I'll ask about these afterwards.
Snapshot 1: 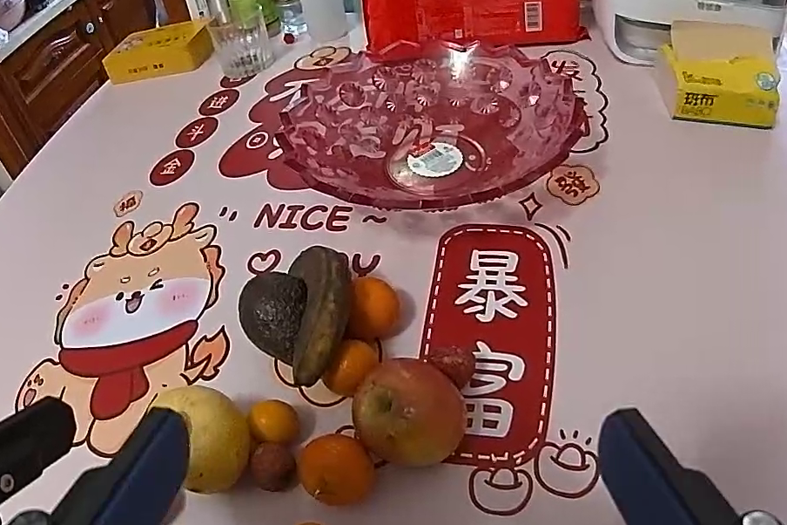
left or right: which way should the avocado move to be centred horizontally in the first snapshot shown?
Right
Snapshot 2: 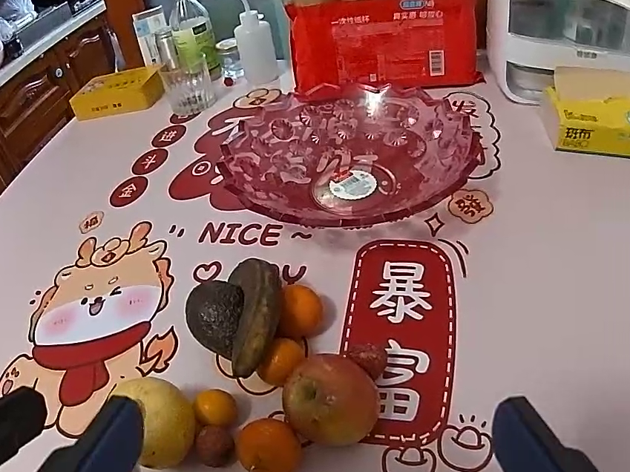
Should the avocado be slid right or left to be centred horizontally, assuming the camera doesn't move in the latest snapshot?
Right
